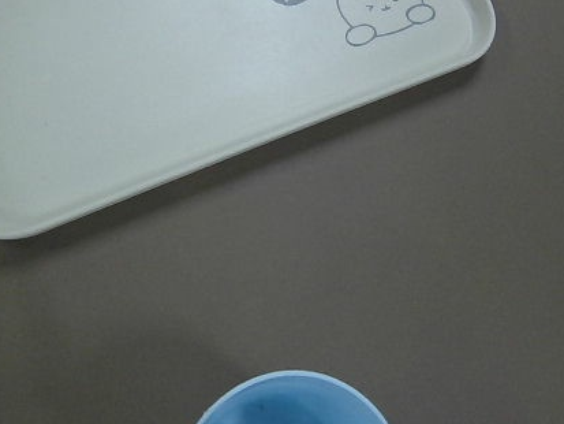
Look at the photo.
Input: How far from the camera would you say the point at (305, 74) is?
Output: 339mm
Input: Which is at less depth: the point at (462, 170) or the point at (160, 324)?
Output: the point at (160, 324)
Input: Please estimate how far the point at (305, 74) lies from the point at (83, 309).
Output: 162mm
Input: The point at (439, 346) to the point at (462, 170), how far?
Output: 96mm
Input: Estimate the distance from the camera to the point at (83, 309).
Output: 289mm
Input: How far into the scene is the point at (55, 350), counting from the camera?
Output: 282mm
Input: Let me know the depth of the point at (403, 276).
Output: 318mm
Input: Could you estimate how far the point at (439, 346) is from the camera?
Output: 312mm
